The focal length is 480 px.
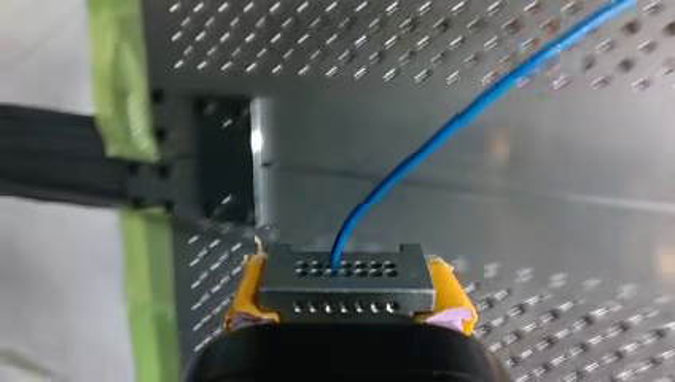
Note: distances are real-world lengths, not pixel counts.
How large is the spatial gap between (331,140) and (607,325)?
0.21 meters

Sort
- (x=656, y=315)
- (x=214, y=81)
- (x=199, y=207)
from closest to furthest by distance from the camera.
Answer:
(x=656, y=315), (x=214, y=81), (x=199, y=207)

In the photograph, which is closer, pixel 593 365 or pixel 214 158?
pixel 593 365

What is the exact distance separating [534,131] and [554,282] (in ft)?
0.32

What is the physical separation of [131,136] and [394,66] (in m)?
0.22

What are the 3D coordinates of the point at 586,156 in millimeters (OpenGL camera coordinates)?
(144, 28, -281)

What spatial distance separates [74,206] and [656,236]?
445 mm

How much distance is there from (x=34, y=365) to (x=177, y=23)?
1.320 feet

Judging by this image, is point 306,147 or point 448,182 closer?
point 448,182

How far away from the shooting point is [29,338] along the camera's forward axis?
50.1 centimetres

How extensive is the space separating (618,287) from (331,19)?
24.4 centimetres

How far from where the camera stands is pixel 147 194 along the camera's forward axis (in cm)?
39.6

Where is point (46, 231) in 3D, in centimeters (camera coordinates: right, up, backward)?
(-27.1, -2.5, -44.7)

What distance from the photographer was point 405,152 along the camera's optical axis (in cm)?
31.6

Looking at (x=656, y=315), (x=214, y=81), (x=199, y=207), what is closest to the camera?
(x=656, y=315)

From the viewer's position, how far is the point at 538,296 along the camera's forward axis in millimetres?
311

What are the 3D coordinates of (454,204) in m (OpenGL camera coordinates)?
(0.075, 0.000, -0.314)

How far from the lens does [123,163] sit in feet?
1.30

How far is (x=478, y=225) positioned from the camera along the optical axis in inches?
12.30

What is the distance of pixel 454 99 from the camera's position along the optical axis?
298 millimetres

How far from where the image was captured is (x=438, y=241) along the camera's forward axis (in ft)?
1.06

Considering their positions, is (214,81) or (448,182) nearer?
(448,182)

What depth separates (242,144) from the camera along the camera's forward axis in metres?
0.35
